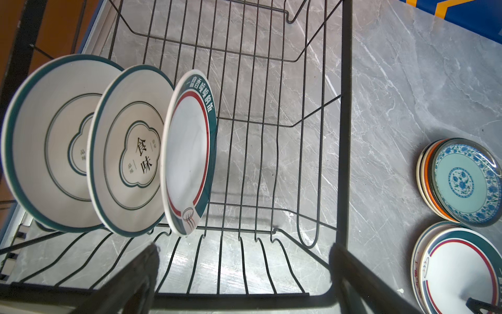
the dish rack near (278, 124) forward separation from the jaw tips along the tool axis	25.5 cm.
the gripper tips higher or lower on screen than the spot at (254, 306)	Higher.
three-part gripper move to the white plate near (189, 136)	6.4 cm to the left, then 1.1 cm up, then 13.7 cm forward.
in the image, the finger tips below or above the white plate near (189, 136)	Below.
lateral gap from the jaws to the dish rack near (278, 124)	6.6 cm to the right.
